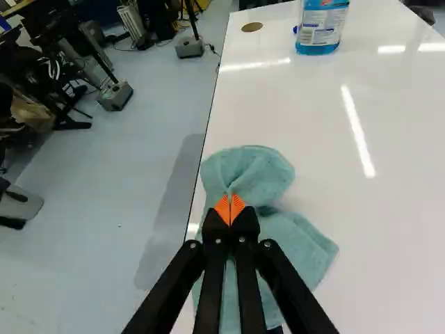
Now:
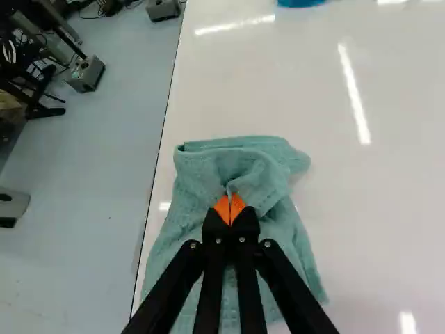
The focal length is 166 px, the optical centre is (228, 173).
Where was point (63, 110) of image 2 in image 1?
[89, 124]
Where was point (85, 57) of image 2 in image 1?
[117, 81]
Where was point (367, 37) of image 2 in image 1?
[365, 80]
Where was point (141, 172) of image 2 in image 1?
[155, 185]
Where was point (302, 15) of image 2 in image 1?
[314, 63]
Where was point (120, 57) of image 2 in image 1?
[148, 84]
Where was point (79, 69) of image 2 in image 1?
[110, 91]
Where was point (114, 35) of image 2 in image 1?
[144, 66]
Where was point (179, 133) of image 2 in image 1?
[220, 139]
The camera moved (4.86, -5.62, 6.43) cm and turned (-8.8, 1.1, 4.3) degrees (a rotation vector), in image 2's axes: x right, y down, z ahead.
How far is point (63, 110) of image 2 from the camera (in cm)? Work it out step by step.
Same point in image 1: (89, 124)
Lens distortion: small
Without the rotation = (89, 124) rotated by (8.8, -1.1, -4.3) degrees = (71, 105)
Shift in x = 71 - 63 = 8 px, too small to triangulate
Depth by eye: about 167.0 cm
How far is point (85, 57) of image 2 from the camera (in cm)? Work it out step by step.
Same point in image 1: (117, 81)
Lens distortion: too large to triangulate
Depth by eye: about 165.2 cm
